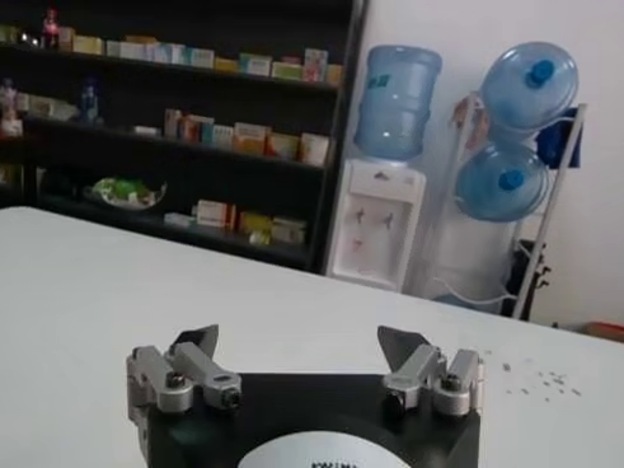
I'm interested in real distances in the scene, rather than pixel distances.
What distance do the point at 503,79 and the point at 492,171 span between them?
29.0 cm

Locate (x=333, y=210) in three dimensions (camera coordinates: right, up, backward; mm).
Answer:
(95, 108, -1957)

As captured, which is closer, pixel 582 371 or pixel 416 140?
pixel 582 371

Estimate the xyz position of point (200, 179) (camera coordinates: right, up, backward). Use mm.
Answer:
(-550, 264, -2026)

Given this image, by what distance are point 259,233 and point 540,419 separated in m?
1.501

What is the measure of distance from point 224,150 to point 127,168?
0.695m

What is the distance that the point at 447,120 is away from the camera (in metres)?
1.775

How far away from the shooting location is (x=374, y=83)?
4.975 feet

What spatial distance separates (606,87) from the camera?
1661 mm

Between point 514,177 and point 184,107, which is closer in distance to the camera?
point 514,177

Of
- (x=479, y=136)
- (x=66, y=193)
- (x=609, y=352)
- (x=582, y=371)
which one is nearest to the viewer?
(x=582, y=371)

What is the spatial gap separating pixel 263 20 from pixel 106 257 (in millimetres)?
1508

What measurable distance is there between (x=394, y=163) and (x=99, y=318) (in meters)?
1.318

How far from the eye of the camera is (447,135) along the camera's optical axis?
178.1 centimetres

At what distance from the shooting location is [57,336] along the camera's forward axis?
41.1cm

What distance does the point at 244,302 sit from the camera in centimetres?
55.3

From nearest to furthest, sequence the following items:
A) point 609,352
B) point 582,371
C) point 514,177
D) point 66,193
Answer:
point 582,371 < point 609,352 < point 514,177 < point 66,193

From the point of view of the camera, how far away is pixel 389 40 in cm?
174.4

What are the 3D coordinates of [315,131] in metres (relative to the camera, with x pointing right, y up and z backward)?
(0.013, 0.453, -1.879)

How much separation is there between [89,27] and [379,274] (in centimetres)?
177.9

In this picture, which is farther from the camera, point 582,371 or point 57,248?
point 57,248

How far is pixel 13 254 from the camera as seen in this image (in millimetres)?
572

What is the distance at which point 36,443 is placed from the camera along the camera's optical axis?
11.30 inches
